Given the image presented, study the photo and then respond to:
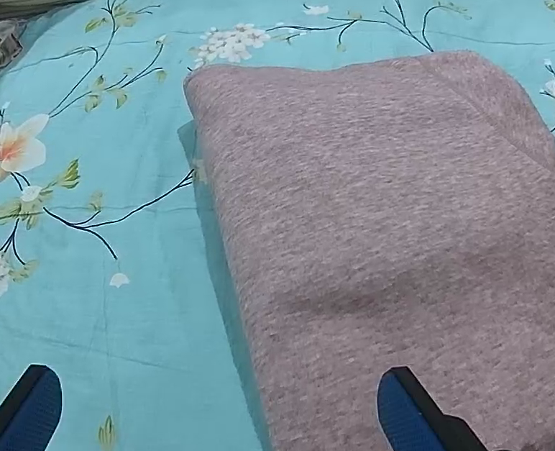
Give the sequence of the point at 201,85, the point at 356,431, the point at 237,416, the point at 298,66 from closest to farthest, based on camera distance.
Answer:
the point at 356,431 < the point at 237,416 < the point at 201,85 < the point at 298,66

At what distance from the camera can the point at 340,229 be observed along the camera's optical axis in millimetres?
213

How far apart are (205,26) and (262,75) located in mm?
177

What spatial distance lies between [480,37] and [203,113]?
1.058 feet

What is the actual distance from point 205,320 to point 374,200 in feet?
0.363

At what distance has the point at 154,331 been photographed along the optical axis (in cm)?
23.3

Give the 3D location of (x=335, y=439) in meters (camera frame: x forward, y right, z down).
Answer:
(0.164, 0.026, 0.086)

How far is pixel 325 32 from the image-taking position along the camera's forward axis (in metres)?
0.412

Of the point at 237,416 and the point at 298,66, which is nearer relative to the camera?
the point at 237,416

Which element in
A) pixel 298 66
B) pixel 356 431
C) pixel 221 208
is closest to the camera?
pixel 356 431

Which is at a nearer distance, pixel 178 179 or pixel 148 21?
pixel 178 179

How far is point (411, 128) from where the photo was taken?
256 millimetres

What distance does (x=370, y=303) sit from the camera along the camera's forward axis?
19.6 centimetres

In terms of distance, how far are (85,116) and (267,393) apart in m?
0.306

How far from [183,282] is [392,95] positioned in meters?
0.177

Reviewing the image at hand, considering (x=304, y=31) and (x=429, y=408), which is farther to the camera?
(x=304, y=31)

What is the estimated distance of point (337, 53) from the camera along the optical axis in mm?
393

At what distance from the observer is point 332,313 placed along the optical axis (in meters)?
0.196

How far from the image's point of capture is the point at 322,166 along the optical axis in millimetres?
234

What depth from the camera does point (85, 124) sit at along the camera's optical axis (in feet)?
1.189

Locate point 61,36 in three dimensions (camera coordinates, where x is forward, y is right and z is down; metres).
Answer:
(0.454, -0.252, -0.233)

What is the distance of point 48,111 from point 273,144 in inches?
10.40

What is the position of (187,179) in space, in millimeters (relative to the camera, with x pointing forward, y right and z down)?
(311, -64, -33)
